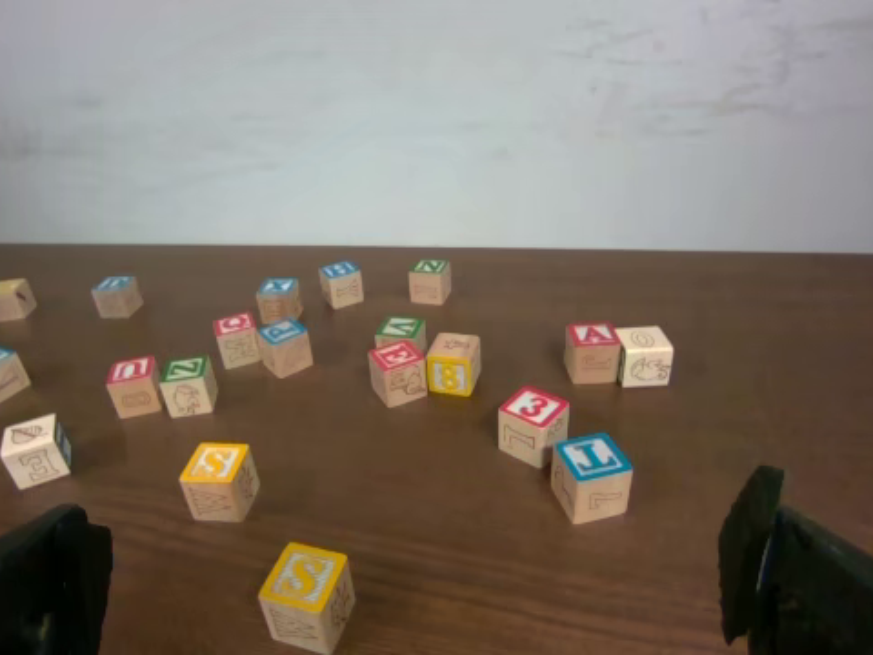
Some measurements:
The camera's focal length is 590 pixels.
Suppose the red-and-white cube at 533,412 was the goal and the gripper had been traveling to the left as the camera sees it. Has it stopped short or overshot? overshot
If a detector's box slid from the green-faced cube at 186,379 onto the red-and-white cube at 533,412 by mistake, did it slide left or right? right
